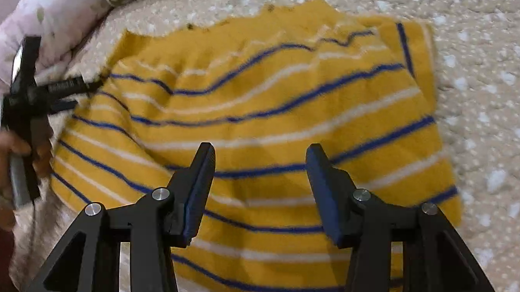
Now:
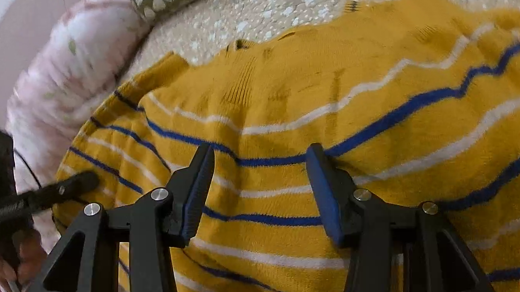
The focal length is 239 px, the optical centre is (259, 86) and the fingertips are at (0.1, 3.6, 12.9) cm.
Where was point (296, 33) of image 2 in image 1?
[230, 22]
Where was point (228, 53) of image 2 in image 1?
[181, 32]
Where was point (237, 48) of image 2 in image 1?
[188, 29]
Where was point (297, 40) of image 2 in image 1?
[230, 27]
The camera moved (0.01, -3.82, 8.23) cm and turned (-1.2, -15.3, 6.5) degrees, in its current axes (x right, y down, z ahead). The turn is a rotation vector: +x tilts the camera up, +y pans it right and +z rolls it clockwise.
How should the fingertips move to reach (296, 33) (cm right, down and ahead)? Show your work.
Same point in image 1: (230, 22)
Lens distortion: too large to triangulate
Depth by eye: about 17.5 cm
Right of the camera = (x - centre x) * depth / focal length = (296 - 259) * 17.5 / 239 = 2.7 cm
Down from the camera = (y - centre y) * depth / focal length = (33 - 86) * 17.5 / 239 = -3.9 cm
From the fingertips = (right, down, depth) - fingertips = (2.7, -3.9, 17.5) - (0.1, 3.6, 12.9) = (2.6, -7.5, 4.6) cm
Between the fingers? no
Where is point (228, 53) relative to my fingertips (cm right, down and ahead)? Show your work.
Same point in image 1: (181, 32)
Lens distortion: too large to triangulate
Depth by eye: about 22.2 cm
Right of the camera = (x - centre x) * depth / focal length = (228 - 259) * 22.2 / 239 = -2.9 cm
Down from the camera = (y - centre y) * depth / focal length = (53 - 86) * 22.2 / 239 = -3.1 cm
From the fingertips = (right, down, depth) - fingertips = (-2.9, -3.1, 22.2) - (0.1, 3.6, 12.9) = (-3.0, -6.7, 9.3) cm
Between the fingers? no
